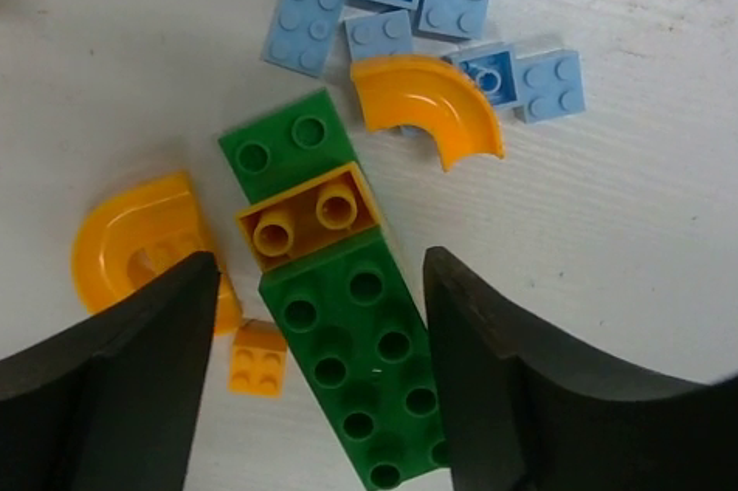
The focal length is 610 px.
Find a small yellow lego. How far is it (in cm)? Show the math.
Position in the image: (256, 372)
Edge pixels: (254, 394), (263, 323)
Size in the image = √((263 - 254)² + (394 - 323)²) = 72 px
Physical size ≈ 2.1 cm
Depth = focal length × physical size / size in the image = 610 × 2.1 / 72 = 17.8 cm
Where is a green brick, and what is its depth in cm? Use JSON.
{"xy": [340, 302], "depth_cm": 14.0}
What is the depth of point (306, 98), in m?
0.157
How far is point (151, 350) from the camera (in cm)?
9.9
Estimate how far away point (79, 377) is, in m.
0.075
